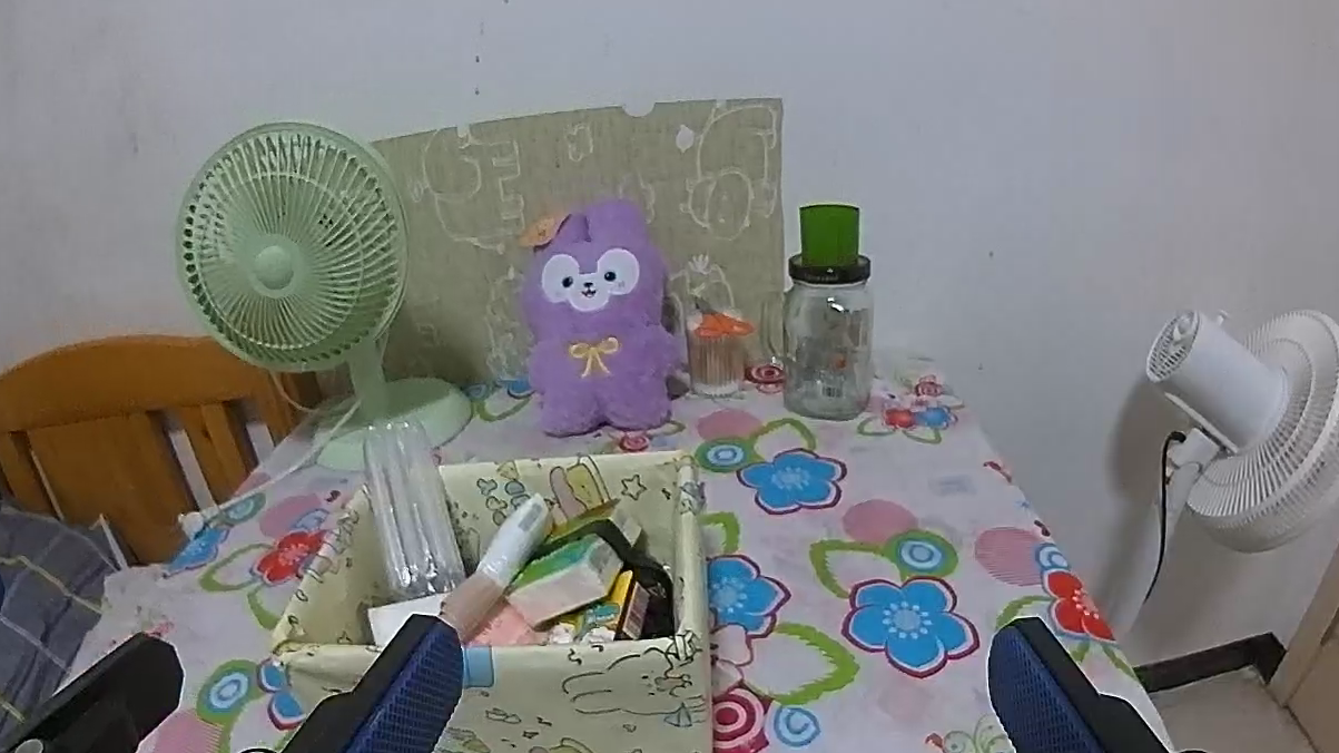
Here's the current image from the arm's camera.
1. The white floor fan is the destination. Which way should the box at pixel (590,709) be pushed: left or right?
Right
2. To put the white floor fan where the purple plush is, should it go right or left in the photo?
Left
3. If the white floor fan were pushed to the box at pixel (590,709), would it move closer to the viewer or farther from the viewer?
Closer
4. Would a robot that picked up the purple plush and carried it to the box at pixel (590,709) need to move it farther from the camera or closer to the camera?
Closer
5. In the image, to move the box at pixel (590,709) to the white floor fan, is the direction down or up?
Up
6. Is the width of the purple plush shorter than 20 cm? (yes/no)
Yes
